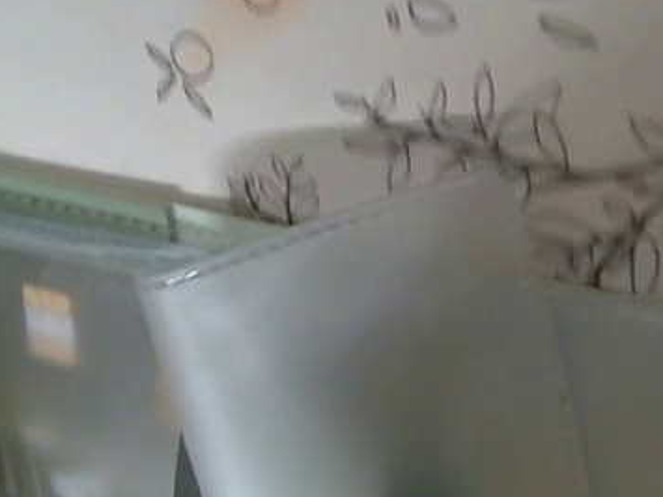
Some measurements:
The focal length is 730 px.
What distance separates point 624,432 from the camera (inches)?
3.0 inches
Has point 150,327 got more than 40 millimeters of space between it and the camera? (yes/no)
yes
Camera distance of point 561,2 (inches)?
2.7 inches
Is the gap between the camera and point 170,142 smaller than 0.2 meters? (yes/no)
yes
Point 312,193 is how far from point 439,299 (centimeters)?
2.0 centimeters
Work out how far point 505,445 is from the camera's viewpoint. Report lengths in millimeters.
81 millimeters
